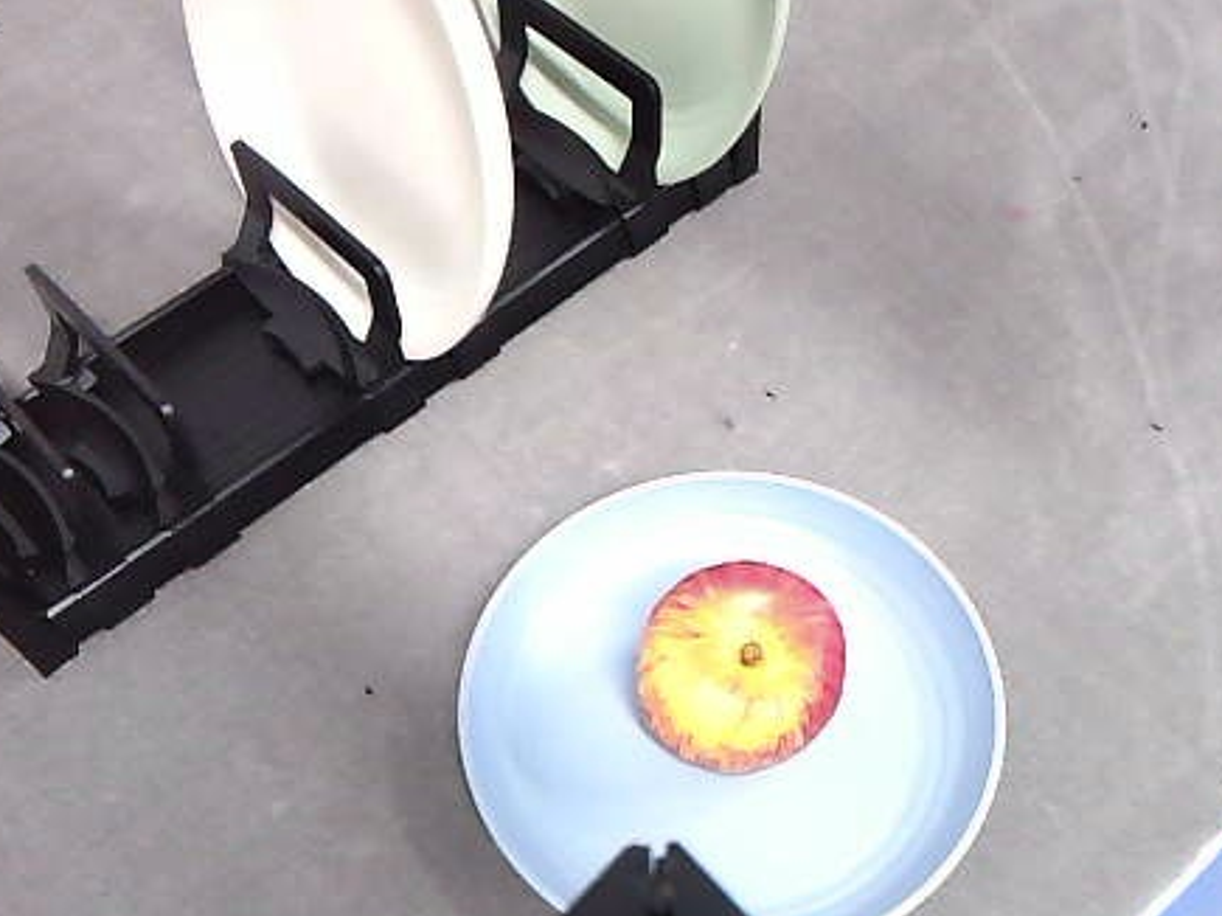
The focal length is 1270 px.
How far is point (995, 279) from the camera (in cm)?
58.8
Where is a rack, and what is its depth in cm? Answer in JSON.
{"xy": [99, 512], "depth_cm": 52.6}
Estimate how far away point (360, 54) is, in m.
0.51
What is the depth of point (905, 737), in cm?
48.0
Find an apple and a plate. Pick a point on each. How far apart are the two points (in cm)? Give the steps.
Apple: at (740, 653), depth ≈ 46.5 cm
Plate: at (835, 838), depth ≈ 46.4 cm
Difference across the image ≈ 7.6 cm
Depth difference = 46.5 - 46.4 = 0.1 cm
Distance = √(difference across the image² + depth difference²) = √(7.6² + 0.1²) = 7.6 cm
